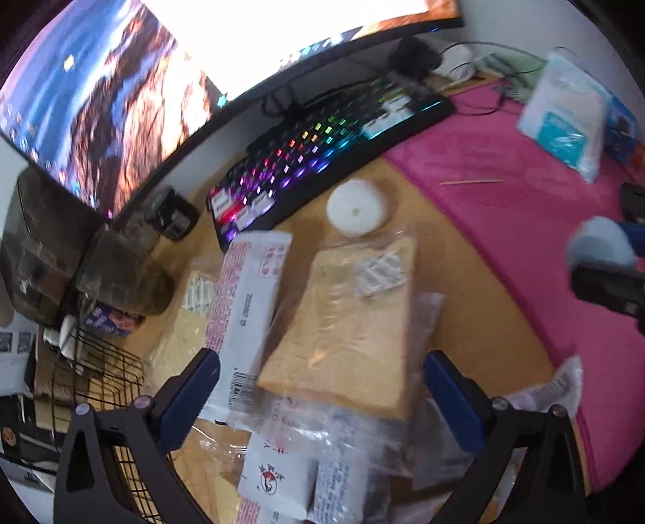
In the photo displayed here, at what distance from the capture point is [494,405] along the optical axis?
5.9cm

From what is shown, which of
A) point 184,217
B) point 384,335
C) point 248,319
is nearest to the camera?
point 384,335

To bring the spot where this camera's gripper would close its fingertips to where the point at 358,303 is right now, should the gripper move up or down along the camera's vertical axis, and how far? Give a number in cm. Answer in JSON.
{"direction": "up", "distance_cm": 1.9}

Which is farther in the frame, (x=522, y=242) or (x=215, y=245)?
(x=215, y=245)

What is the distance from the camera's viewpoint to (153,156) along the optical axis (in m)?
0.200

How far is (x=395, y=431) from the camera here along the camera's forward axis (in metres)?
0.099

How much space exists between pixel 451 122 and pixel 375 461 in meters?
0.307

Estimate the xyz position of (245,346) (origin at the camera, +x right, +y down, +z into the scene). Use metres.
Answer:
(-0.046, 0.045, 0.145)

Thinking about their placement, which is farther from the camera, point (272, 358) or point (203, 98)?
point (203, 98)

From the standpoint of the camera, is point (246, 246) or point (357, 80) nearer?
point (246, 246)

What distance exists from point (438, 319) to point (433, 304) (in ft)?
0.056

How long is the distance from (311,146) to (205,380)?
23.6 centimetres

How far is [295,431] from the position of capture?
0.413ft

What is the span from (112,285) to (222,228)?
14.9cm

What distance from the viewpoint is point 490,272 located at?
0.467 ft

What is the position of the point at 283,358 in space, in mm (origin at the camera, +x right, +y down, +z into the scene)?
(-20, 46, 129)

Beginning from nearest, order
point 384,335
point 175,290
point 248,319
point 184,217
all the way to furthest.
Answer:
point 384,335
point 248,319
point 175,290
point 184,217

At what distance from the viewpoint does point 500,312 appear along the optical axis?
0.129 meters

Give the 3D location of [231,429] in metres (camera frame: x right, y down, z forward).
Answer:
(-0.073, 0.131, 0.169)

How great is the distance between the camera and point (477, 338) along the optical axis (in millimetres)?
130

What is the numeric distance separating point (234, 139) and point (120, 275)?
28.3 cm

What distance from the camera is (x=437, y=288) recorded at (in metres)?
0.155

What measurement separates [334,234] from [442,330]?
11.8 cm

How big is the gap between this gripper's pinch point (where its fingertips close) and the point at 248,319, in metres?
0.051

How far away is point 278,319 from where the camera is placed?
0.509 feet

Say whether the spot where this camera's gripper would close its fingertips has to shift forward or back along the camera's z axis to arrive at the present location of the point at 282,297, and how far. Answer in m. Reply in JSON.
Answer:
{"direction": "forward", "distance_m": 0.045}

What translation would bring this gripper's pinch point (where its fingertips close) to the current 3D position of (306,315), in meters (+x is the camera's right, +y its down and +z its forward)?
(-0.007, -0.011, 0.013)
